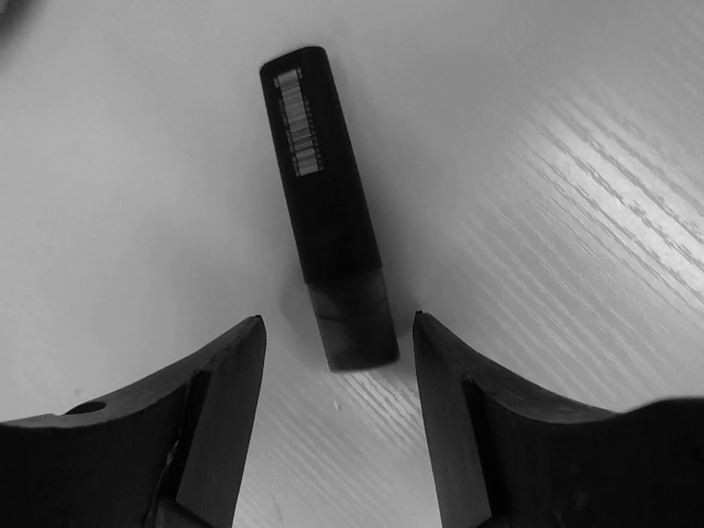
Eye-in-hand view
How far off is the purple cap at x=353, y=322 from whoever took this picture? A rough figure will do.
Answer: 138 millimetres, roughly.
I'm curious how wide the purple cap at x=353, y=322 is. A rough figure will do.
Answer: I'd say 24 millimetres.
